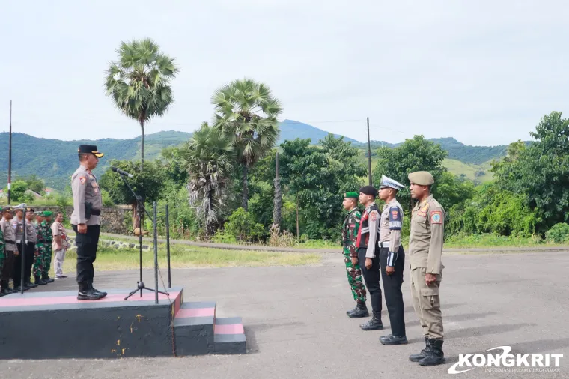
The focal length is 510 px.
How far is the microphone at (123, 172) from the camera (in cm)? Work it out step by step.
Edges: (110, 167), (133, 177)
True size parallel to the image plane ≈ 29.1 cm
Size in pixels = √((133 - 110)² + (177 - 167)²) = 25 px
Distance from the camera = focal length × true size / size in pixels = 510 × 29.1 / 25 = 593.6 cm
